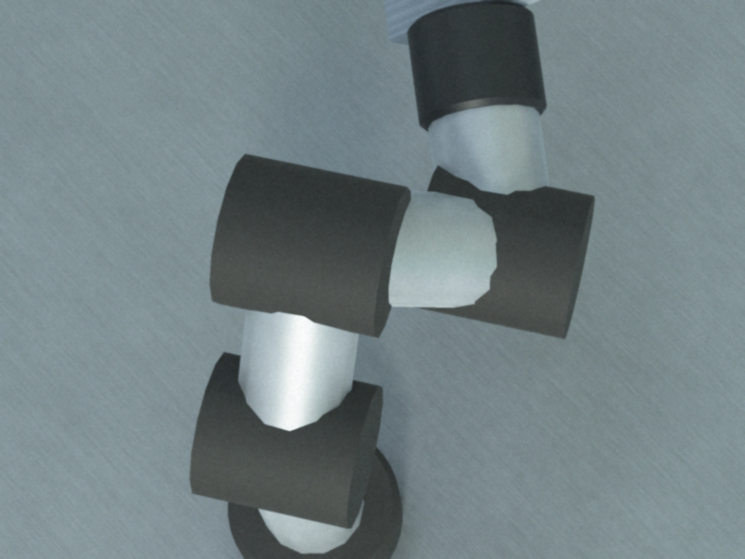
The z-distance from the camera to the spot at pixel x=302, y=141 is 5 feet.
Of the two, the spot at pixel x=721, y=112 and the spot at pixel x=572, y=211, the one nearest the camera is the spot at pixel x=572, y=211.
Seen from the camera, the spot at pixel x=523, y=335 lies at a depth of 5 feet.
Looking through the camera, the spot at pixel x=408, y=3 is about 4 feet away.
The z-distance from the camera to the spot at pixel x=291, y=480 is 4 feet.
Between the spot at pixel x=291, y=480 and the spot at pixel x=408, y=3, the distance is 1 foot.
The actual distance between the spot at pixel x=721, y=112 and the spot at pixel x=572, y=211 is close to 1 foot.
